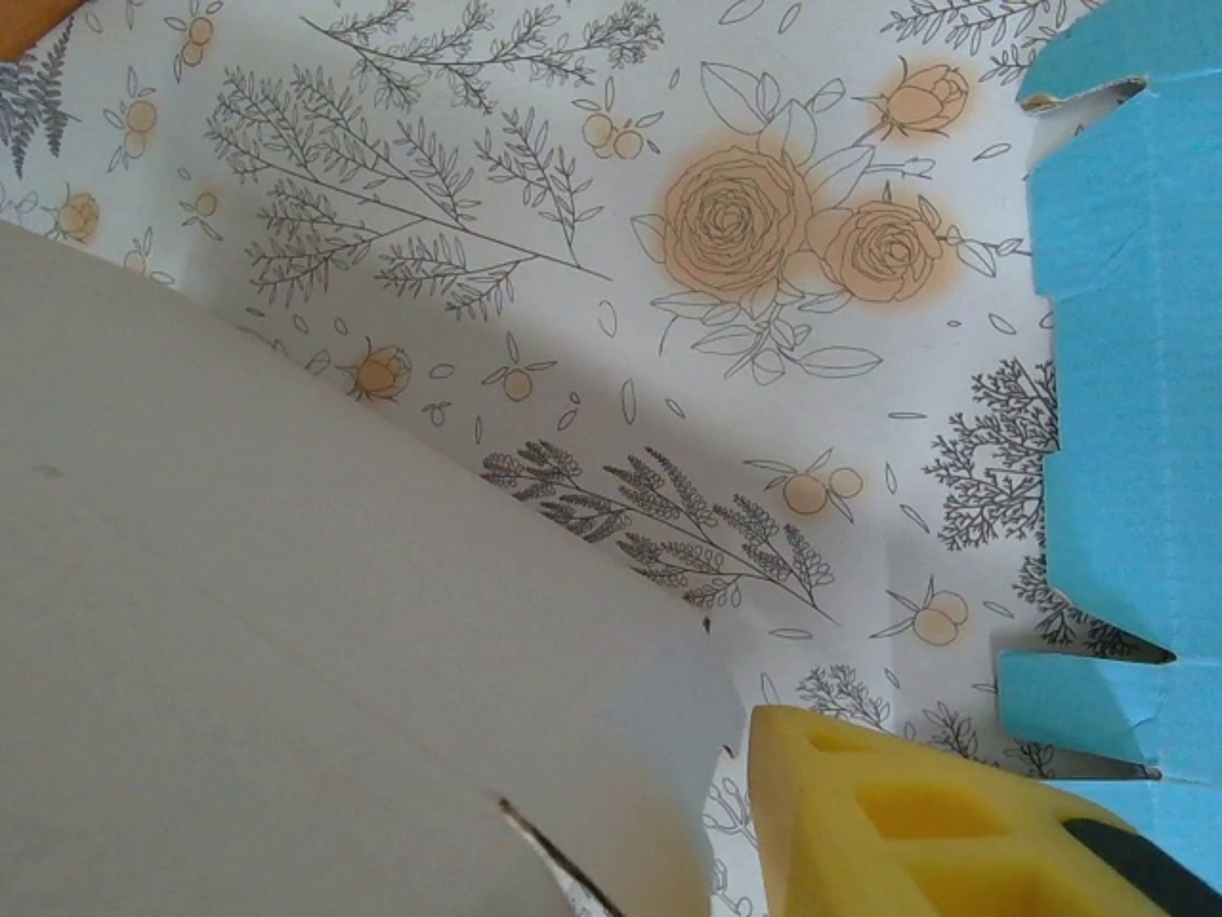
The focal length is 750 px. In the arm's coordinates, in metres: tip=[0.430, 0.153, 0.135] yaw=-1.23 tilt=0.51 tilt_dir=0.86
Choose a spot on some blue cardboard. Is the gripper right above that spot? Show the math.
Blue cardboard: pixel (1127, 201)
Where the gripper would land: (736, 584)
Offset right in the picture ~ 0.093 m
Offset up in the picture ~ 0.093 m
Picture right, in the arm's axes = (cos(yaw), sin(yaw)) = (cos(-1.23), sin(-1.23)) = (0.334, -0.942)
Picture up, in the arm's axes = (-sin(yaw), cos(yaw)) = (0.942, 0.334)
Move = offset right * picture right + offset up * picture up = 0.093 * (0.334, -0.942) + 0.093 * (0.942, 0.334) = (0.119, -0.057) m
New position = tip + move = (0.430, 0.153) + (0.119, -0.057) = (0.549, 0.096) m
Length of the move = sqrt(0.119**2 + (-0.057)**2) = 0.132 m
Lined up (within 0.02 m)? 0.132 >= 0.02, so no
